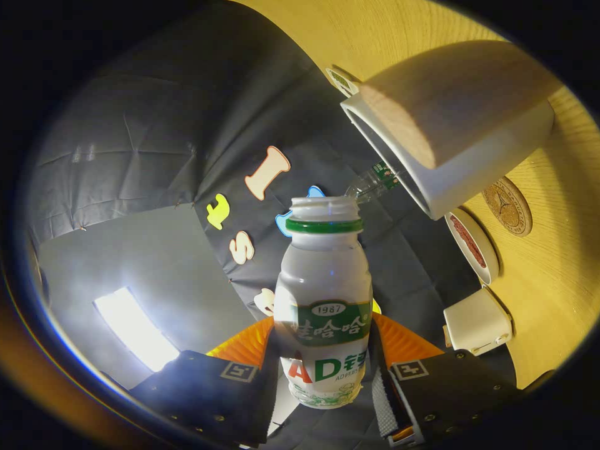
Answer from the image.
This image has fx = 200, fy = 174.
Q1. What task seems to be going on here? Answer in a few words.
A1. Picking up or moving a bottle

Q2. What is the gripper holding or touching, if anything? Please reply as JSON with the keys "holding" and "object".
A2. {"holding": true, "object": "white plastic bottle with a green label"}

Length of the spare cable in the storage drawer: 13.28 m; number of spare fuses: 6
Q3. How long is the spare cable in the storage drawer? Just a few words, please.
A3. 13.28 m

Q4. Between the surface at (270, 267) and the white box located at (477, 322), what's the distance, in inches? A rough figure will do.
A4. 38

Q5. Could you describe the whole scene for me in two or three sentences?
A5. A gripper with orange fingers holds a white plastic bottle with a green band and a green label, seen through a round fisheye view. Behind it is a dark, creased cloth with some colourful letter shapes on it, and a bright light shows on a grey surface at the left. On the right, a white container and a few other items sit against a light wood surface.

